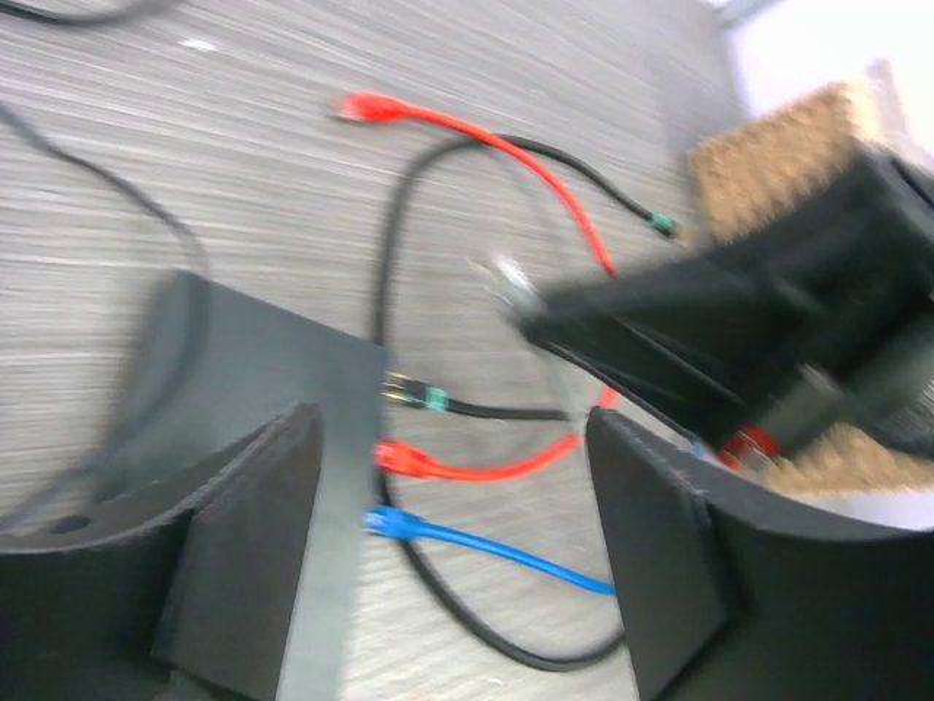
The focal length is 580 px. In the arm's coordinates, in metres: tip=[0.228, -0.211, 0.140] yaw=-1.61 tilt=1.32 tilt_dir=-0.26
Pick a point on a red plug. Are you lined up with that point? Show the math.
Red plug: at (361, 105)
Going straight down, the gripper lands at: (269, 479)
Error right in the picture ~ 0.019 m
Error up in the picture ~ 0.196 m
Picture right, in the arm's axes = (cos(yaw), sin(yaw)) = (cos(-1.61), sin(-1.61)) = (-0.039, -0.999)
Picture up, in the arm's axes = (-sin(yaw), cos(yaw)) = (0.999, -0.039)
Move = error right * picture right + error up * picture up = 0.019 * (-0.039, -0.999) + 0.196 * (0.999, -0.039) = (0.195, -0.027) m
Goal = tip + move = (0.228, -0.211) + (0.195, -0.027) = (0.423, -0.238) m
Distance to move = sqrt(0.195**2 + (-0.027)**2) = 0.197 m
Lined up (within 0.02 m)? 0.197 >= 0.02, so no
